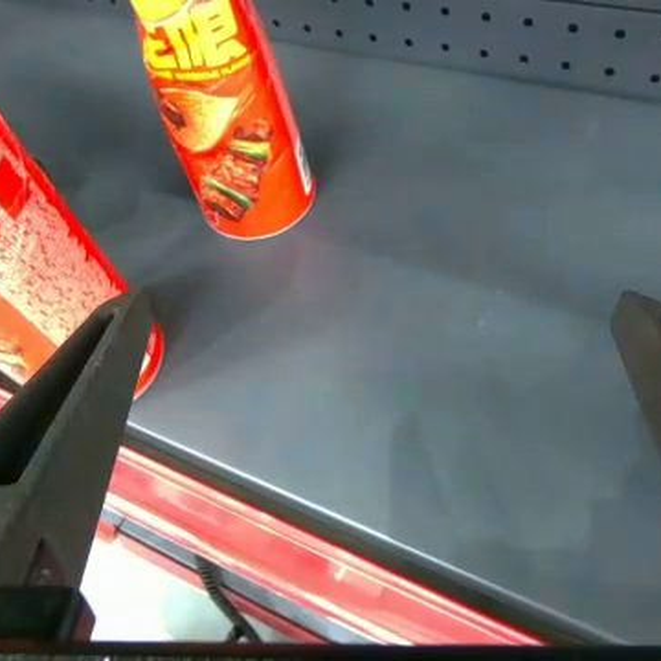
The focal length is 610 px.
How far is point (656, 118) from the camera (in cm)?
34.5
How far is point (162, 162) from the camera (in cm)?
37.9
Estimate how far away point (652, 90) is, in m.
0.344
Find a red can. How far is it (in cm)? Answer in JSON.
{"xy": [213, 74], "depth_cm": 25.2}
